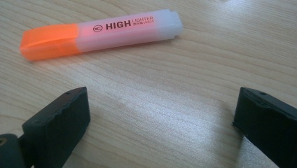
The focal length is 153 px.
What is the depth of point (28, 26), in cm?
13.5
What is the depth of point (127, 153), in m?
0.089
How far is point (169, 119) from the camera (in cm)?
9.8
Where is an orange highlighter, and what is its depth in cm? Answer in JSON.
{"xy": [101, 33], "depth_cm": 11.3}
